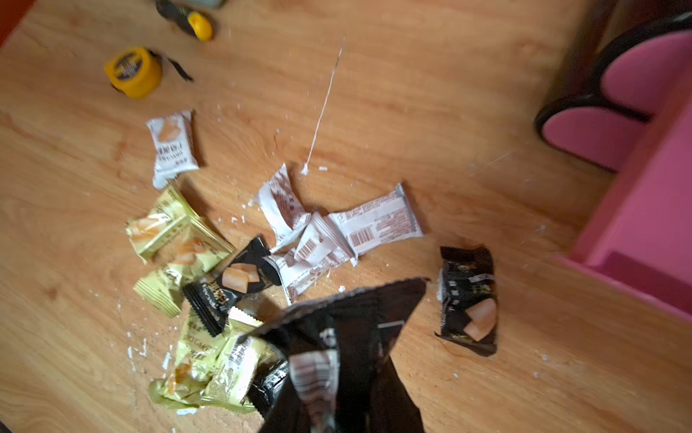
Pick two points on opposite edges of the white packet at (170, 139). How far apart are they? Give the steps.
Physical size ≈ 7.3 cm
Edges: (167, 116), (175, 176)
Size in pixels = √((175 − 167)² + (176 − 116)²) = 61 px
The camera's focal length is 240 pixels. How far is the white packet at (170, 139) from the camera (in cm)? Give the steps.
Depth = focal length × physical size / size in pixels = 240 × 7.3 / 61 = 28.7 cm
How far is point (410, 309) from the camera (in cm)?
8.1
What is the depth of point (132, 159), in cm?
30.1
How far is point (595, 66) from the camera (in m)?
0.164
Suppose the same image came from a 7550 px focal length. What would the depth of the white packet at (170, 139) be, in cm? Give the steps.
Depth = focal length × physical size / size in pixels = 7550 × 7.3 / 61 = 903.5 cm
